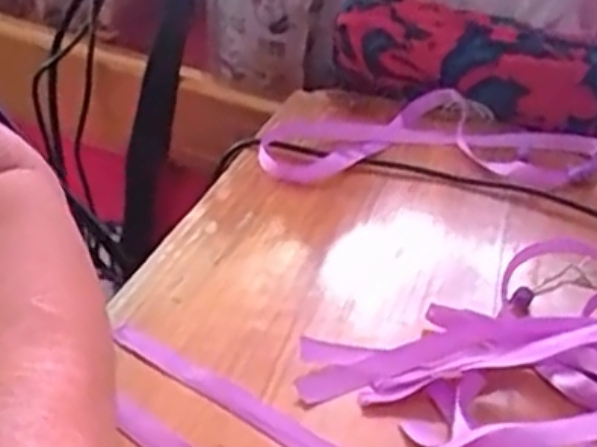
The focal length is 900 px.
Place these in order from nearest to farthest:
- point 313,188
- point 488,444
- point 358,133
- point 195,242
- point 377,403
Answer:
point 488,444, point 377,403, point 195,242, point 313,188, point 358,133

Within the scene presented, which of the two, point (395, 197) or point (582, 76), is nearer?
point (395, 197)

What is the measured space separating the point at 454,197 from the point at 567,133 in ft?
0.390

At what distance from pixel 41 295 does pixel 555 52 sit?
0.382m

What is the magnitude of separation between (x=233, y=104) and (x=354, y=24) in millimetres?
103

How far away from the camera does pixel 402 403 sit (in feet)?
0.989

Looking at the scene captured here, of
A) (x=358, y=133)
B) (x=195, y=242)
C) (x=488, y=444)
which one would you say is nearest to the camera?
(x=488, y=444)

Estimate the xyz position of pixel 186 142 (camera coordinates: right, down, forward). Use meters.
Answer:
(-0.077, -0.056, 0.637)

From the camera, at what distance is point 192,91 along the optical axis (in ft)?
2.078

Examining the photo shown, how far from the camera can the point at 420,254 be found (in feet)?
1.340

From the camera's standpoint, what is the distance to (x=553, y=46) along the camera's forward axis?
0.536 m

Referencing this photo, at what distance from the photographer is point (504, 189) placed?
46.2cm

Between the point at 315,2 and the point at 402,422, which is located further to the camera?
the point at 315,2

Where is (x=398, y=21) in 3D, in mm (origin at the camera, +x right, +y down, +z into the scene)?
(60, -122, 543)

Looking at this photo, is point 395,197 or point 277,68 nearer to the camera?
point 395,197

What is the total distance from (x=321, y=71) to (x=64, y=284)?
1.436 feet

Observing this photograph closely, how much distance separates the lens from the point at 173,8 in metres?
0.620

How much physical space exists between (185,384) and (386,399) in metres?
0.068

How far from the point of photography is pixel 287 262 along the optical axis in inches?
15.38

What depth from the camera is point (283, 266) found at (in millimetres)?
387

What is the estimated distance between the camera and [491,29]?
21.07 inches

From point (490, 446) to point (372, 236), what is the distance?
0.163 m

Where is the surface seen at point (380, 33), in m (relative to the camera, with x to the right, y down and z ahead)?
(0.050, -0.116, 0.552)
